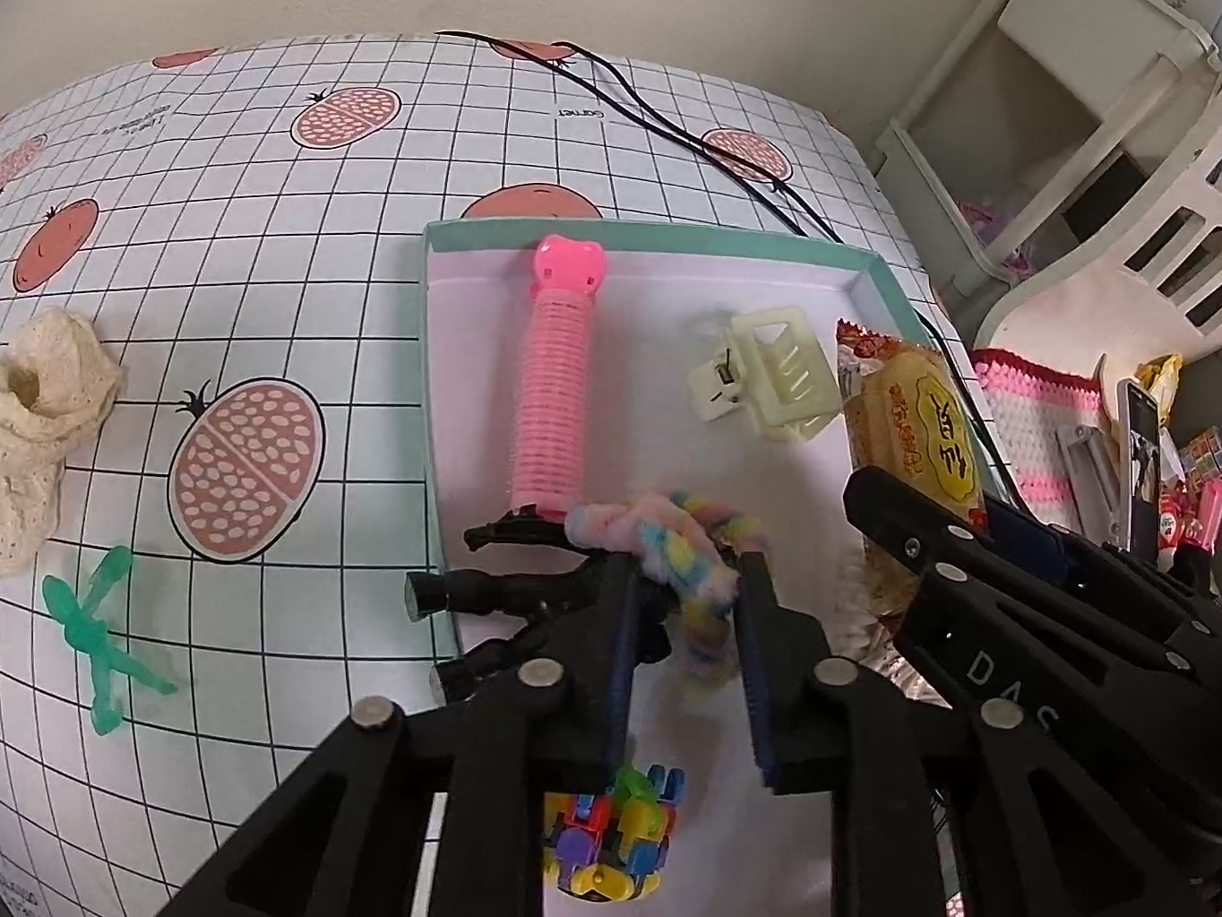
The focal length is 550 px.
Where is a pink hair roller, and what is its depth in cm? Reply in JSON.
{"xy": [546, 469], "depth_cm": 16.1}
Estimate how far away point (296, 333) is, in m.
0.17
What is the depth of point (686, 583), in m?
0.11
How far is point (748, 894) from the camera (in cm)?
13.6
